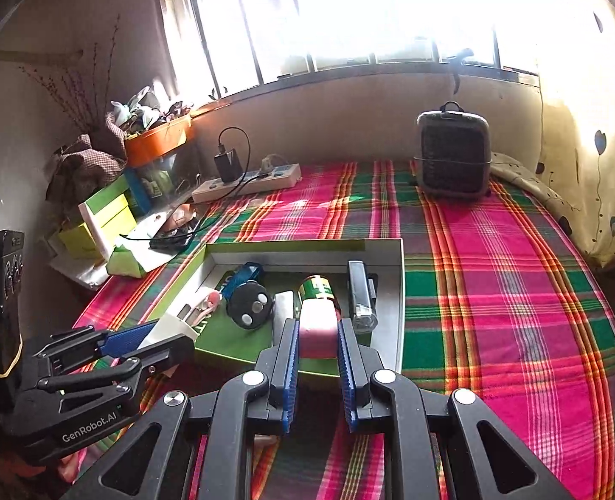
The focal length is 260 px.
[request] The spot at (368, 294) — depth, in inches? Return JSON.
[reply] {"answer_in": 8.3}
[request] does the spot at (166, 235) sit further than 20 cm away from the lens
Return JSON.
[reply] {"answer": true}
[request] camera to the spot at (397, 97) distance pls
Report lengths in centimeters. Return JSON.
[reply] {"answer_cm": 46.1}
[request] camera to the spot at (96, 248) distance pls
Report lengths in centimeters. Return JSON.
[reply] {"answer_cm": 47.8}
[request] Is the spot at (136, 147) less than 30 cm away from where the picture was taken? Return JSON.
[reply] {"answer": false}
